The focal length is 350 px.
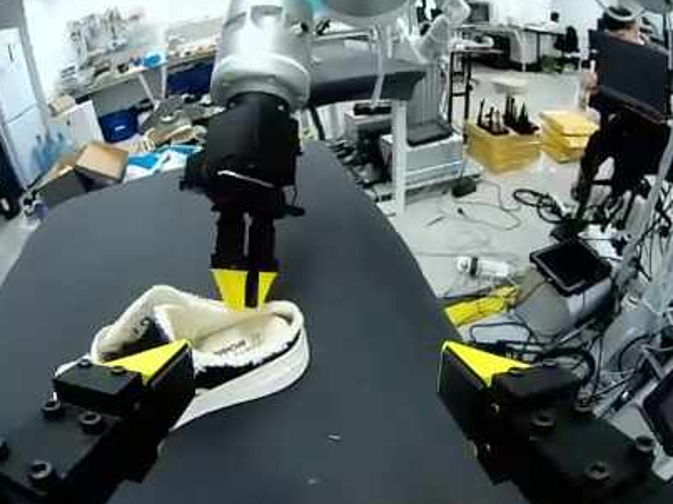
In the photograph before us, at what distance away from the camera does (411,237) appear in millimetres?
1693

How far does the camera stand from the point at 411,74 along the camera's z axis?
134.9 cm

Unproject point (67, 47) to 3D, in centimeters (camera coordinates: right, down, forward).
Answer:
(-343.3, -255.1, 295.2)

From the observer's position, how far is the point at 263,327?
30.7cm

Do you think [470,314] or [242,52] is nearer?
[242,52]

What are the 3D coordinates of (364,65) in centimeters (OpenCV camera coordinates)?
(13.8, -84.7, 145.3)

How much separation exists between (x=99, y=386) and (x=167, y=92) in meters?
4.563

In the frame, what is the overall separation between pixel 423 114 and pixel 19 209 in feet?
11.836

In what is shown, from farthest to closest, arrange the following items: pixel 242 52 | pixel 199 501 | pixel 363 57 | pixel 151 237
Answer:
pixel 363 57
pixel 151 237
pixel 242 52
pixel 199 501

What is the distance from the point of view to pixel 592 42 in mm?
3724

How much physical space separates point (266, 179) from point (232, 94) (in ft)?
0.279

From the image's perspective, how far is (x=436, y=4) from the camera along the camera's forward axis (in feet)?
4.514

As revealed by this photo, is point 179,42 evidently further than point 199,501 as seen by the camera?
Yes

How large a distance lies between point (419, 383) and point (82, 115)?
3935 millimetres

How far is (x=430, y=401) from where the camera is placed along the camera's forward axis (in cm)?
27.9

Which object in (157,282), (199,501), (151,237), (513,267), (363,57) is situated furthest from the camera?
(363,57)

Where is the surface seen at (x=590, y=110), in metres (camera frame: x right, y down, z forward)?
(2.618, -1.359, 2.699)

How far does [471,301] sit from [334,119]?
160.6 cm

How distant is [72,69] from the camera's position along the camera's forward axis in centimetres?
309.0

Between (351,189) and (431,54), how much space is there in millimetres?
1541

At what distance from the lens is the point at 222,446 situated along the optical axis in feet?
0.839

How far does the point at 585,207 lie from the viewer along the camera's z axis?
140.4cm

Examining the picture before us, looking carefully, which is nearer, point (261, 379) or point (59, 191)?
point (261, 379)
